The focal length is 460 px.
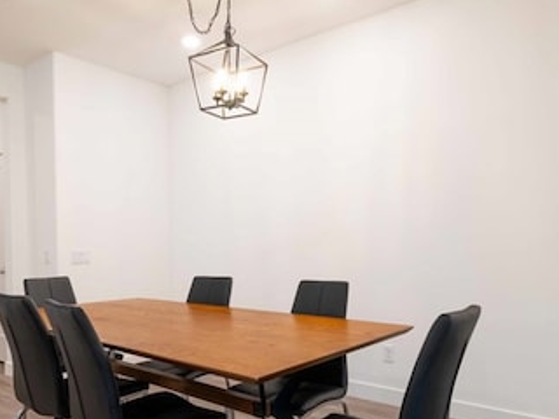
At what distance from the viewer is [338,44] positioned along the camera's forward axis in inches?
148

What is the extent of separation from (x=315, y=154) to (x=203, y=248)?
153 centimetres

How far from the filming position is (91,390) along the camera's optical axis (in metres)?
1.53

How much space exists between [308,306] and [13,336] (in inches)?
58.8

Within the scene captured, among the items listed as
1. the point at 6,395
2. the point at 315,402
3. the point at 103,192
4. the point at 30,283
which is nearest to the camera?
the point at 315,402

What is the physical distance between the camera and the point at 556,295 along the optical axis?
2762 mm

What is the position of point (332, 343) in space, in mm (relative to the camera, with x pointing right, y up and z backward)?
(200, -515, -1722)

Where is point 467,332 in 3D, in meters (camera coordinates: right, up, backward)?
(0.57, -0.38, -1.40)

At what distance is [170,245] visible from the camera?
485 centimetres

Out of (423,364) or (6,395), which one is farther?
(6,395)

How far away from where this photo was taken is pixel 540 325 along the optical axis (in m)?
2.79

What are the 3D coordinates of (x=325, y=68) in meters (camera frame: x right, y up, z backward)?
(0.36, 1.09, -3.81)

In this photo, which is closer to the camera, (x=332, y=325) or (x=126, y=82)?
(x=332, y=325)

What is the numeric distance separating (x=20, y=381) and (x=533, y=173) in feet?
10.1

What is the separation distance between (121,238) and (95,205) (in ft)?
1.33

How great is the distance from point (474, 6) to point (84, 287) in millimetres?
3727

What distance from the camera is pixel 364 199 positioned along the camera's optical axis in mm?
3527

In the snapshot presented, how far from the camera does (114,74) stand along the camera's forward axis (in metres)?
4.52

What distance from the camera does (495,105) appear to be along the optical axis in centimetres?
305

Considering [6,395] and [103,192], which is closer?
[6,395]

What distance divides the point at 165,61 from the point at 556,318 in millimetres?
3715

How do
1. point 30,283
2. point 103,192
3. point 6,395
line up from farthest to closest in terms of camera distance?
point 103,192 → point 6,395 → point 30,283

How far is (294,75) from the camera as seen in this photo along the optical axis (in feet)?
13.1
